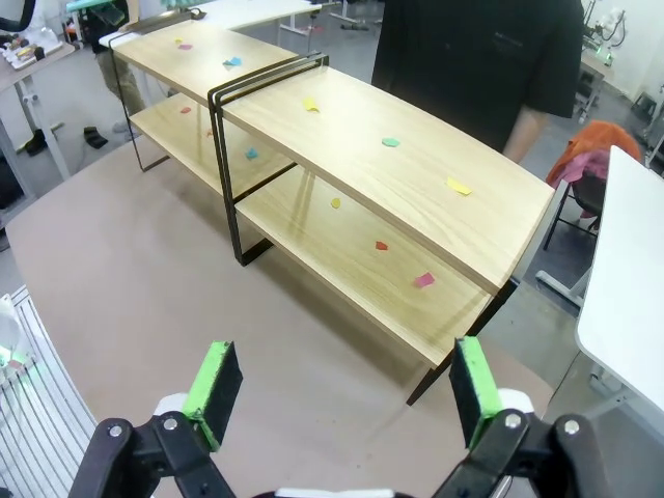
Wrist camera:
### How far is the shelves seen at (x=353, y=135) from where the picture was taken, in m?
0.406 metres

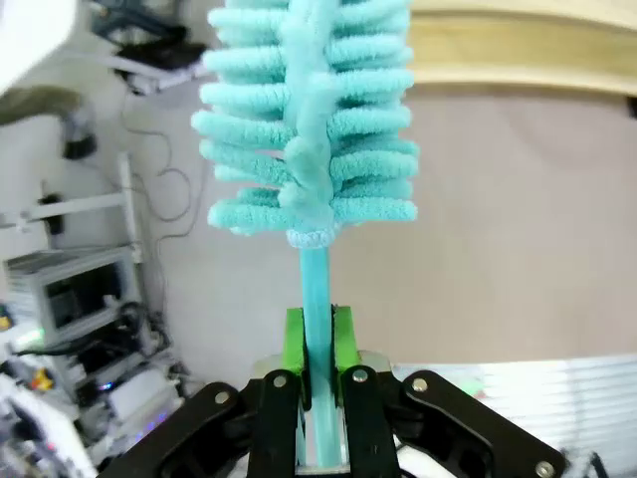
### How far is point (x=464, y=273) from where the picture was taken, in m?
0.519 metres

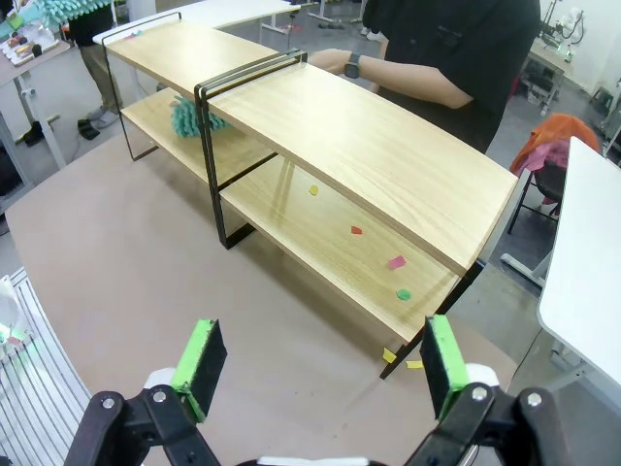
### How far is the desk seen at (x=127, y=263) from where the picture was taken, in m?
0.618 metres

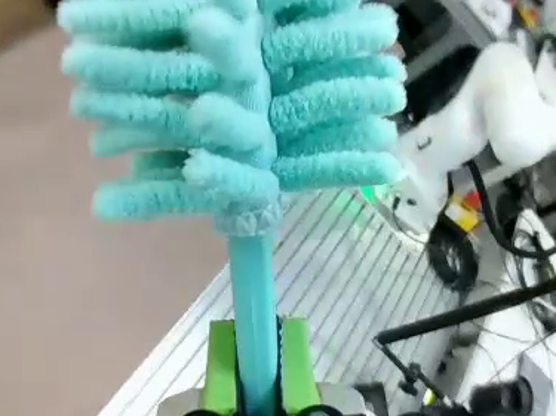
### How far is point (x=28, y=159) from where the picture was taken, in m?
0.615 metres

